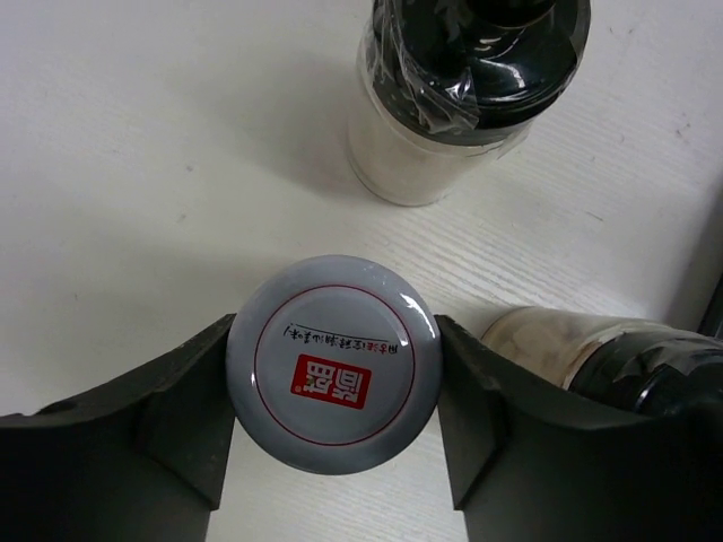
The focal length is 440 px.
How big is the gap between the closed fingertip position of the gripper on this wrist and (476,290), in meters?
0.10

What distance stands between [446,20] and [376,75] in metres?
0.03

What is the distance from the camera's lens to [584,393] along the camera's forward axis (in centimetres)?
12.9

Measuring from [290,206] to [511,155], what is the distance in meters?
0.12

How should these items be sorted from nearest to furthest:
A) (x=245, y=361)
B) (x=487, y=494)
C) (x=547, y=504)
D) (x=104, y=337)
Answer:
(x=547, y=504) → (x=487, y=494) → (x=245, y=361) → (x=104, y=337)

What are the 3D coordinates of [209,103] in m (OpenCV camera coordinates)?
(-0.071, -0.086, 0.216)

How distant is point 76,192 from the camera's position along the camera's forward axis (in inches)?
8.30

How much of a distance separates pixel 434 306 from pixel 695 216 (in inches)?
5.91

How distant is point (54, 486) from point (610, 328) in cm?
14.9

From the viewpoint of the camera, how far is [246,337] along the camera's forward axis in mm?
121

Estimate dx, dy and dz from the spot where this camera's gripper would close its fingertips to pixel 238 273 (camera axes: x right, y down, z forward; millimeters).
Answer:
(-51, -18, 66)

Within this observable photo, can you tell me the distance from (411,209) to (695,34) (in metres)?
0.18

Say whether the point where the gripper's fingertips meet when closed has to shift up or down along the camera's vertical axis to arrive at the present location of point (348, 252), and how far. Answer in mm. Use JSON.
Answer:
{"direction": "up", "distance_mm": 29}

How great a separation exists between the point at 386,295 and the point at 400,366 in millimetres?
20

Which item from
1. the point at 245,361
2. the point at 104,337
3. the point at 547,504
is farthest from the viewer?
the point at 104,337

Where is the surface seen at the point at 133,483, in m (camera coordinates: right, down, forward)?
(-0.036, 0.034, 0.072)

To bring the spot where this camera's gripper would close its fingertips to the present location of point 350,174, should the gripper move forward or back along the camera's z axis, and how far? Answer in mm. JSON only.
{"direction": "forward", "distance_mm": 71}

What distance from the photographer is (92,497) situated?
0.06m

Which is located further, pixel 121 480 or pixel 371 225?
pixel 371 225

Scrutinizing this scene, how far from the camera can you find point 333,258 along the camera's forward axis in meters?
0.13

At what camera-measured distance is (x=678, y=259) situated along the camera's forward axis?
232mm

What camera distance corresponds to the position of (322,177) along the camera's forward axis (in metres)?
0.22

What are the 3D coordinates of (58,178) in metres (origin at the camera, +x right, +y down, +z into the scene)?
(-0.143, -0.048, 0.210)

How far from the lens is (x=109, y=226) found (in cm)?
21.2

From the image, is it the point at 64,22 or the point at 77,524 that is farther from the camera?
the point at 64,22

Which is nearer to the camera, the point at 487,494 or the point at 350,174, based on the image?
the point at 487,494

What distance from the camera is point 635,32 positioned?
0.23m
